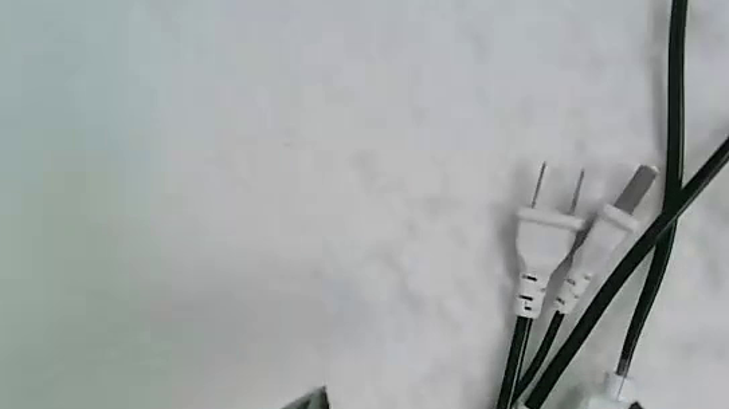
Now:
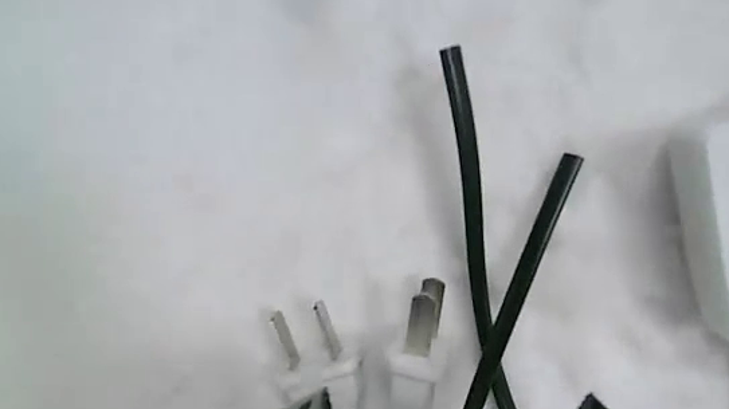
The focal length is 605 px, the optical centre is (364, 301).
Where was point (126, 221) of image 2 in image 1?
[405, 50]
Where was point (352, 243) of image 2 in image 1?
[579, 117]
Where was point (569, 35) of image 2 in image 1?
out of view
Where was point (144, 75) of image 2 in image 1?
out of view
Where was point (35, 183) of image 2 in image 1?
[344, 0]
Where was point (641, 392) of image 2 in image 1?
out of view
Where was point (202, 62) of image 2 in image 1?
out of view
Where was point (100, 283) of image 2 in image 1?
[362, 93]
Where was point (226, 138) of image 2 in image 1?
[512, 8]
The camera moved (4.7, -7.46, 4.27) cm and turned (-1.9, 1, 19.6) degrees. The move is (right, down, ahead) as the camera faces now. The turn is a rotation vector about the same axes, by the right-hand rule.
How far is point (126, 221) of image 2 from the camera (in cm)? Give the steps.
Match in image 1: (405, 50)
Lens distortion: small
Corrected for the turn = (405, 50) rotated by (1.9, -1, -19.6) degrees = (304, 29)
Disparity in y = 29 - 221 = -192 px
Pixels from centre = 29 - 301 = -272 px
Depth = (focal length * move down - pixels from centre * move ahead) / disparity = (605 * (-7.46) - (-272) * 4.27) / (-192) = (-4513.3 - (-1161.44)) / (-192) = -3351.86 / (-192) = 17.5 cm
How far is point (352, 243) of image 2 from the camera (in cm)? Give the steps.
Match in image 1: (579, 117)
Lens distortion: small
Corrected for the turn = (579, 117) rotated by (1.9, -1, -19.6) degrees = (492, 36)
Disparity in y = 36 - 243 = -207 px
Pixels from centre = 36 - 301 = -265 px
Depth = (focal length * move down - pixels from centre * move ahead) / disparity = (605 * (-7.46) - (-265) * 4.27) / (-207) = (-4513.3 - (-1131.55)) / (-207) = -3381.75 / (-207) = 16.3 cm
